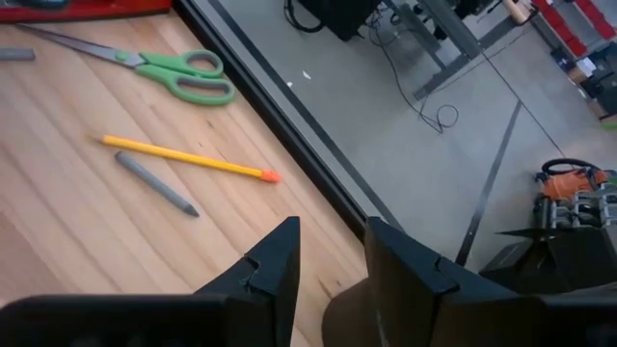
<question>What's the z-distance of the yellow pencil seen at <188, 158> from the camera? In centimeters, please. Format: JSON</question>
<answer>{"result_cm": 30.5}</answer>
<question>Say which is nearer to the lens: the spot at pixel <104, 22> or the spot at pixel <579, 190>. Format: JSON</question>
<answer>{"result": "spot at pixel <104, 22>"}</answer>
<question>Could you estimate how far the spot at pixel <304, 162> is from the camera? In centimeters, please. Format: JSON</question>
<answer>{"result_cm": 38.2}</answer>
<question>which one is more distant the spot at pixel <238, 281> or the spot at pixel <401, 220>
Format: JSON</question>
<answer>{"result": "spot at pixel <401, 220>"}</answer>
<question>Find the depth of the spot at pixel <321, 258>. In centimeters, please. Format: JSON</question>
<answer>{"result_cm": 34.5}</answer>
<question>Tell me how far into the scene the spot at pixel <509, 278> sits, measured from the camera. In centimeters, please. Format: JSON</question>
<answer>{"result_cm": 180.9}</answer>
